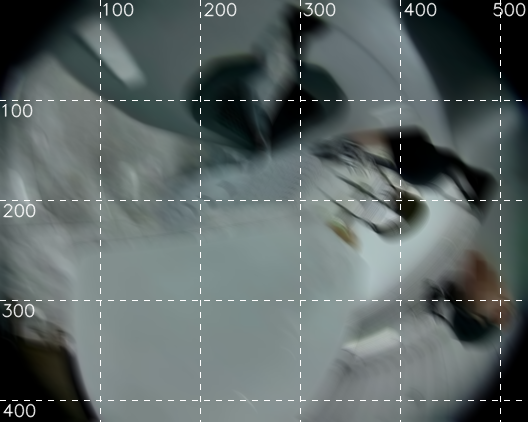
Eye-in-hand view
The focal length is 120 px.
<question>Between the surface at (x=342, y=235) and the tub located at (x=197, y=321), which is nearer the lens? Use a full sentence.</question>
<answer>Comparing the tub located at (x=197, y=321) and the surface at (x=342, y=235), the smaller distance from the camera belongs to the tub located at (x=197, y=321).</answer>
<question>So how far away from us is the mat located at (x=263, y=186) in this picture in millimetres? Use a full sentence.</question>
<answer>The mat located at (x=263, y=186) sits 420 millimeters from the camera.</answer>
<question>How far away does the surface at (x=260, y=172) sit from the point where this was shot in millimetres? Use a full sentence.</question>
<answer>From the viewpoint of this photo, the surface at (x=260, y=172) is 371 millimeters away.</answer>
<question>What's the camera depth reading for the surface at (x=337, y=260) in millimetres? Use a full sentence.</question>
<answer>The image puts the surface at (x=337, y=260) at a depth of 626 millimeters.</answer>
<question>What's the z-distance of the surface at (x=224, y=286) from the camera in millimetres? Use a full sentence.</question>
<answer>From the viewpoint of this photo, the surface at (x=224, y=286) is 289 millimeters away.</answer>
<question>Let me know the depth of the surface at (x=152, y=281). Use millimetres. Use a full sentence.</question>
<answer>The camera is separated from the surface at (x=152, y=281) by 212 millimeters.</answer>
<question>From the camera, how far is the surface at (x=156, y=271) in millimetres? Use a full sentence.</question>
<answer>The surface at (x=156, y=271) has a depth from the camera of 234 millimeters.</answer>
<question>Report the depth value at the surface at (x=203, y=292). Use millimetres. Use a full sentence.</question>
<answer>Relative to the camera, the surface at (x=203, y=292) sits at a depth of 255 millimeters.</answer>
